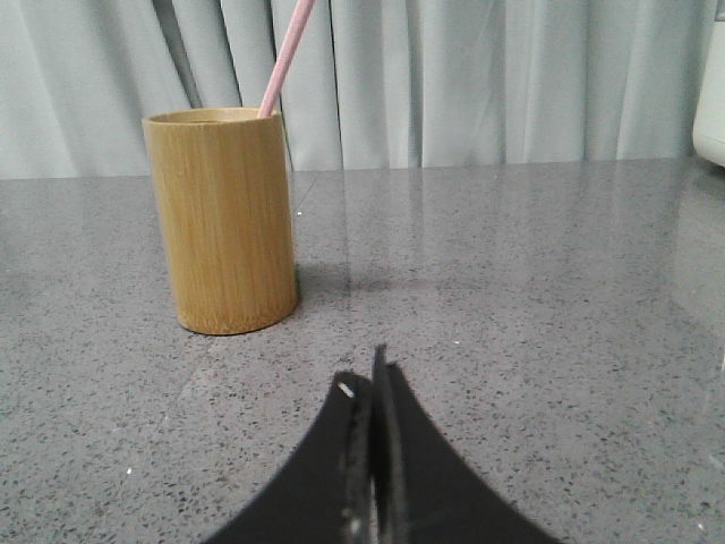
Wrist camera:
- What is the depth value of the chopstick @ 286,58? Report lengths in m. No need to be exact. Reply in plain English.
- The camera depth at the chopstick @ 286,58 is 0.31 metres.
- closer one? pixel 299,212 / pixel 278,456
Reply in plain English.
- From the camera's viewpoint, the closer of pixel 299,212 and pixel 278,456 is pixel 278,456.
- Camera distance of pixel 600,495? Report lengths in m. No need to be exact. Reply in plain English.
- The distance from the camera to pixel 600,495 is 0.22 metres.
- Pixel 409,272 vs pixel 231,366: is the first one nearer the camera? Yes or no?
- no
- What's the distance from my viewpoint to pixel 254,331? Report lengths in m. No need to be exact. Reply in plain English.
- The camera's distance to pixel 254,331 comes out to 0.35 metres.
